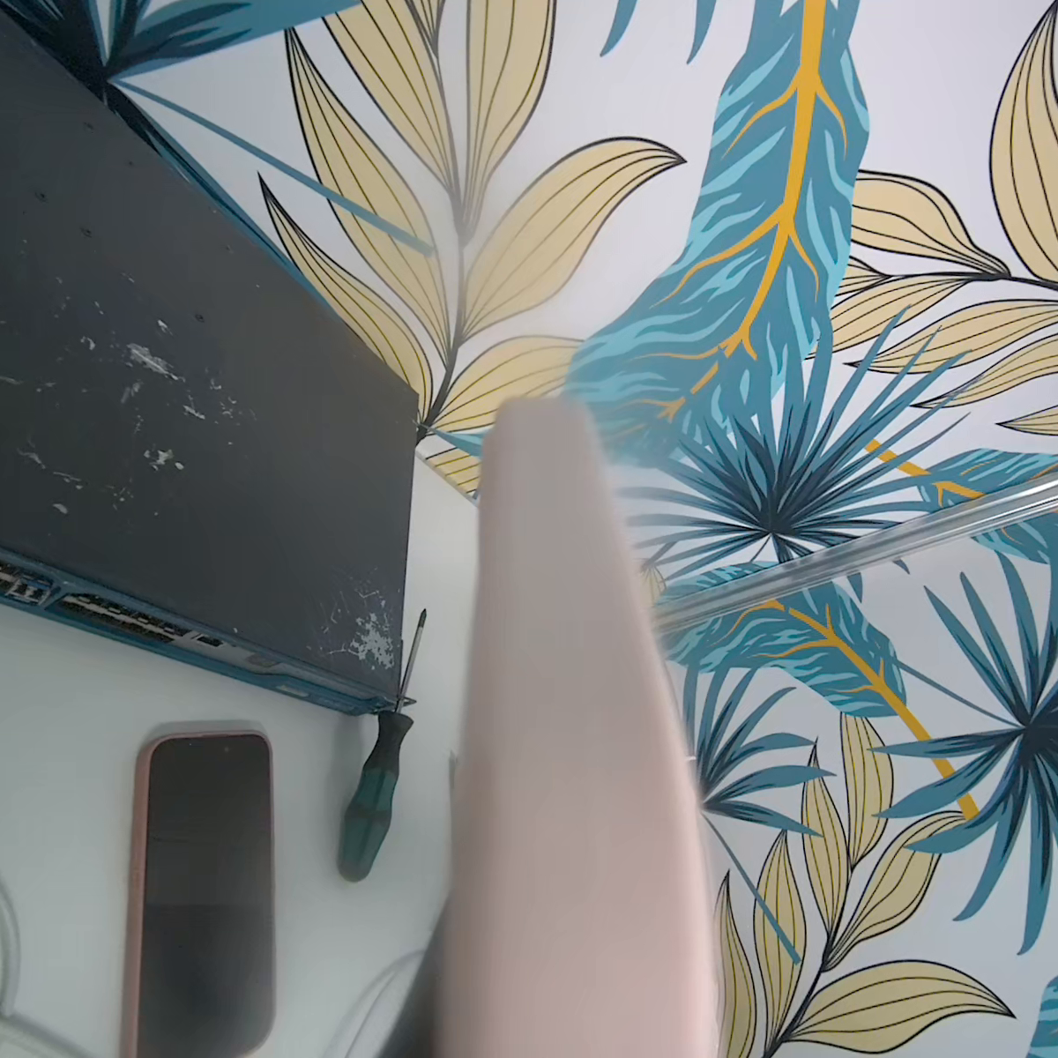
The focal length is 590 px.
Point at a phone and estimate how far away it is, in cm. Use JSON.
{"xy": [201, 879], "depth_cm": 30.9}
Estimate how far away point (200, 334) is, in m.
0.38
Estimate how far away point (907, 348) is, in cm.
59.8
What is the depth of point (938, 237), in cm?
50.5
